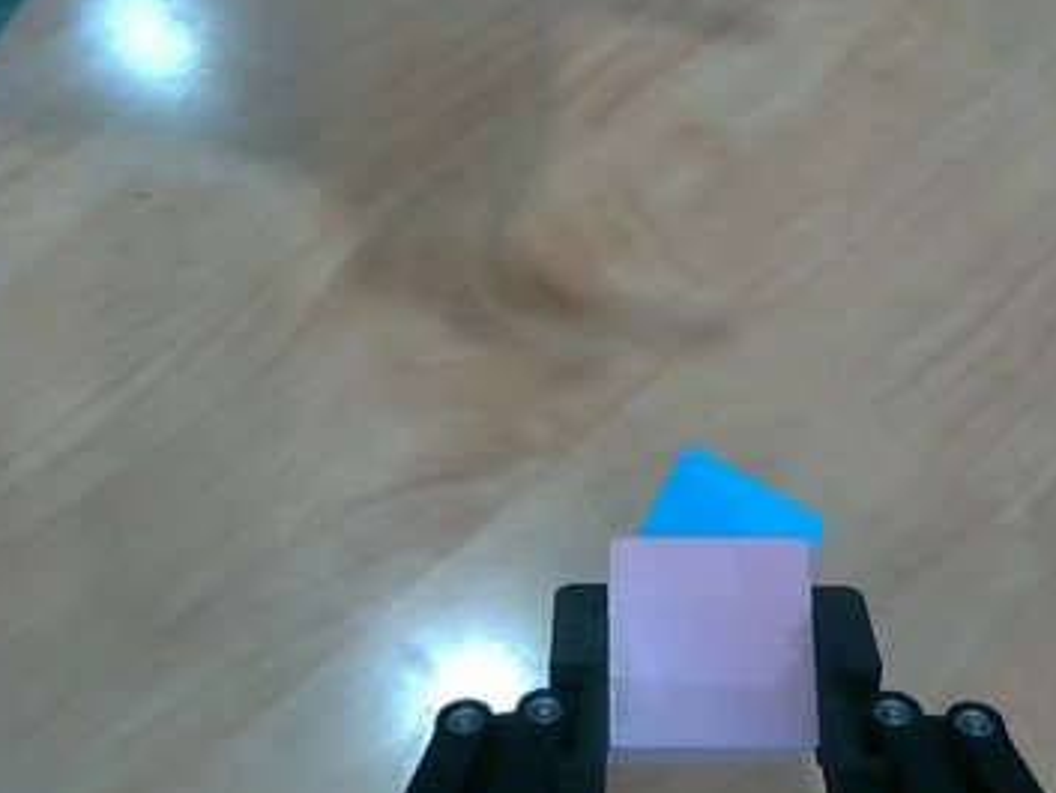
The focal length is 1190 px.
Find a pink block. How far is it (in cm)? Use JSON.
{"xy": [713, 665], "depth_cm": 15.5}
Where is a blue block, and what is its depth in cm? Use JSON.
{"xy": [707, 501], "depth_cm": 21.7}
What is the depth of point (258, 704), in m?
0.23
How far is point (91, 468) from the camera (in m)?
0.24
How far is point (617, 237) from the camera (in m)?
0.27
